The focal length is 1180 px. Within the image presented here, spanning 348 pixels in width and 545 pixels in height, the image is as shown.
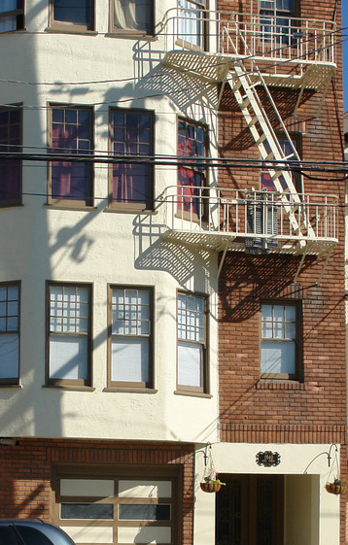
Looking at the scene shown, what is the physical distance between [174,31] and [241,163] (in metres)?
4.65

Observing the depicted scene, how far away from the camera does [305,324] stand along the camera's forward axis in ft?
73.1

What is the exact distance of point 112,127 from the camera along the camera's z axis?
68.1ft

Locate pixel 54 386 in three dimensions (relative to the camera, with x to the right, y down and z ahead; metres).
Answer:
(-2.01, 1.92, 19.94)

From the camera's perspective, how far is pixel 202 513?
831 inches

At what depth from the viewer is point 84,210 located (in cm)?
2041

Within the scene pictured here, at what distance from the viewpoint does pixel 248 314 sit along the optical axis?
72.1ft

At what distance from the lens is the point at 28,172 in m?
20.4

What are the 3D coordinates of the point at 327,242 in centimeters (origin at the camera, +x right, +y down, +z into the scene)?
(275, -55, 2131)

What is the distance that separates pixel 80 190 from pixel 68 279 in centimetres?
159

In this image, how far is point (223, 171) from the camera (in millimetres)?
22113

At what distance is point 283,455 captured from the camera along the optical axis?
21735 millimetres

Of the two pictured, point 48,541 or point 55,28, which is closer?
point 48,541

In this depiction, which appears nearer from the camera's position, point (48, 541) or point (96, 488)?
point (48, 541)

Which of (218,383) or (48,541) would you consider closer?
(48,541)

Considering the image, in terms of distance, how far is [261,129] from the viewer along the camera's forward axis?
2205cm

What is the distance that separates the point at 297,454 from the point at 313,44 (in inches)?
306

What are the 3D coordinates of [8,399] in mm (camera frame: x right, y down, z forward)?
(-2816, 2161, 20062)

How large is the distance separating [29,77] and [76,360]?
16.6 feet

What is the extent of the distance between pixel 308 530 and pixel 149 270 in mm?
5856

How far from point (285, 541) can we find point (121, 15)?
10.7 m
